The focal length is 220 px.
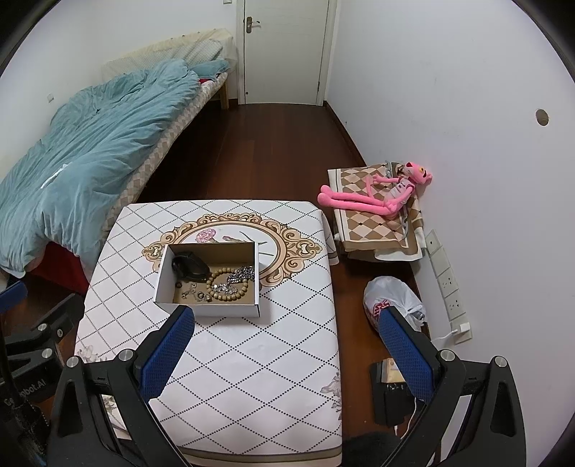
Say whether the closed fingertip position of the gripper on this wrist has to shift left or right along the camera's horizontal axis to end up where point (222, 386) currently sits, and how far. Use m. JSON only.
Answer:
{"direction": "left", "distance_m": 0.108}

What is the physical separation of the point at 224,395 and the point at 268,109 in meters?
2.409

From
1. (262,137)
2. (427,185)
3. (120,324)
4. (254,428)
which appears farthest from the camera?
(262,137)

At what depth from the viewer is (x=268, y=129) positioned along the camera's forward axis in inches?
67.84

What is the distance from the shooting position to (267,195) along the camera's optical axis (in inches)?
48.63

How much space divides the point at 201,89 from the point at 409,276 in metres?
1.662

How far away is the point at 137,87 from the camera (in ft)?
3.649

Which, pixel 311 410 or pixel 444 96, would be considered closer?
pixel 311 410

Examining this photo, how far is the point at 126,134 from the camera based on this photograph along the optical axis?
573mm

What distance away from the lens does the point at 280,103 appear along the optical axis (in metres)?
2.132

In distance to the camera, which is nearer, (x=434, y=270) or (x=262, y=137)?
(x=434, y=270)

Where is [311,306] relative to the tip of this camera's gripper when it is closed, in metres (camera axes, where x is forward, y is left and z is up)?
(0.278, -0.048, -0.082)

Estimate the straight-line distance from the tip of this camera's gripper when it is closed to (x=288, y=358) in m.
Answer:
0.273

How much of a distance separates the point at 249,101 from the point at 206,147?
1.014m

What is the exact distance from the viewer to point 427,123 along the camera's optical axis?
2.190ft

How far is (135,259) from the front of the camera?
0.438 meters

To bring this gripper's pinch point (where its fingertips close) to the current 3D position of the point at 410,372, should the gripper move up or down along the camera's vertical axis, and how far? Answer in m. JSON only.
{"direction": "down", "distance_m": 0.018}

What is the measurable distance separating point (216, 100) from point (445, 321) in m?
2.655

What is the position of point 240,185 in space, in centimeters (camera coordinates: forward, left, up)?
(127.2, 26.6, 34.8)

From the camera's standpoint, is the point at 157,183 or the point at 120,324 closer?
the point at 120,324

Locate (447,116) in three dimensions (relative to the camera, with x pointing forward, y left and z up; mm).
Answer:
(542, -586, 462)

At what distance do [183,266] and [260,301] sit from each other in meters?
0.169

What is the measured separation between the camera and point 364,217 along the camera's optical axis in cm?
85.9

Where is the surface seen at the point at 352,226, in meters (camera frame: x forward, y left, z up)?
(0.840, -0.260, 0.071)

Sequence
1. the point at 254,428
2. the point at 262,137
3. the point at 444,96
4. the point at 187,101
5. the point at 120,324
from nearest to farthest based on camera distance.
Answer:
1. the point at 254,428
2. the point at 120,324
3. the point at 444,96
4. the point at 187,101
5. the point at 262,137

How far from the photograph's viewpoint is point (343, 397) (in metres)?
0.646

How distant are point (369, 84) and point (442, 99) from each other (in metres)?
0.726
